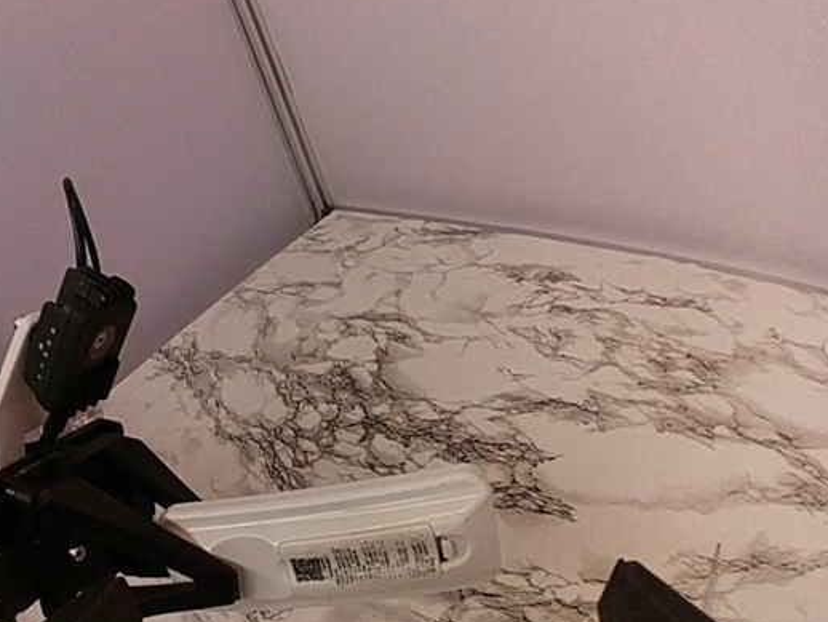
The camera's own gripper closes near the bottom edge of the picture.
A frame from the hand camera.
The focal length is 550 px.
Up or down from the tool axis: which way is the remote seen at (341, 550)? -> down
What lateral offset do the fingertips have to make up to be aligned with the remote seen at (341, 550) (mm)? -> left by 9
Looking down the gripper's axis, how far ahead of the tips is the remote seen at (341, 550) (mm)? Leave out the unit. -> 68
